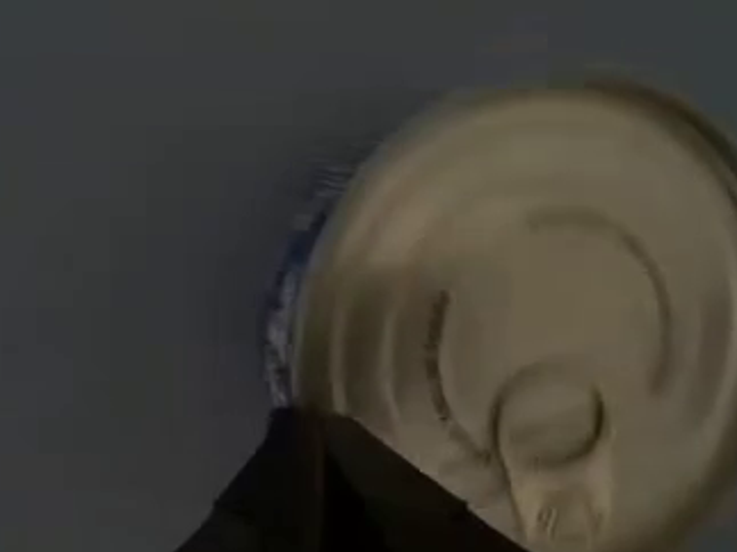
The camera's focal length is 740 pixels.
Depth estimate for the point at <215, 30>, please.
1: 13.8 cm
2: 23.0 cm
1
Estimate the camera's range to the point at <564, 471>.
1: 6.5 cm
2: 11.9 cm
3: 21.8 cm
2
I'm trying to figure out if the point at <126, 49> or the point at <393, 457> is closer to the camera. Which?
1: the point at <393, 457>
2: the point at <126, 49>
1
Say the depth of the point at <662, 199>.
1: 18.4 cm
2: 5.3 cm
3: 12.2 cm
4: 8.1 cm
3
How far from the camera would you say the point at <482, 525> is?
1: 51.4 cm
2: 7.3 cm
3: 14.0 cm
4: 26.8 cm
2
